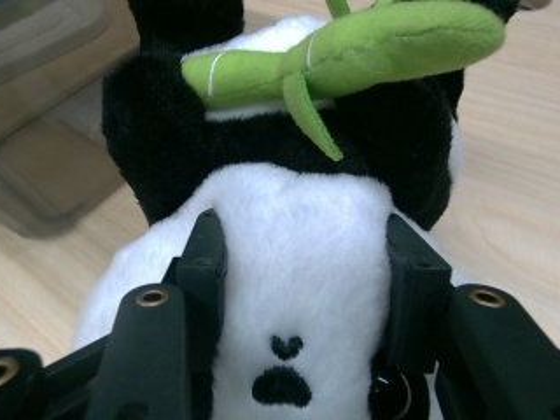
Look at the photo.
Looking at this photo, what's the depth of the green bamboo sprig at (347, 48)?
Roughly 0.074m.
Find the depth of the surface at (230, 62).
Roughly 0.093m.
Does the surface at (163, 226) fall at a range of less than 0.058m from the camera? Return a boolean.
False
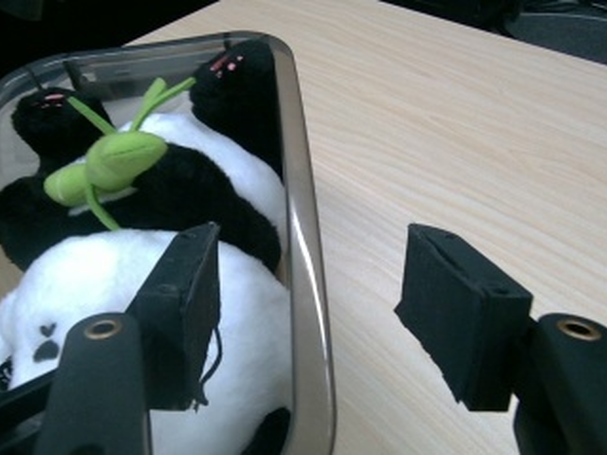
Looking at this photo, what's the depth of the green bamboo sprig at (110, 160)?
Roughly 0.136m.
Find the depth of the panda at (91, 275).
Roughly 0.127m.
Does the surface at (300, 268) fall at a range of less than 0.2m from the camera? Return a boolean.
True
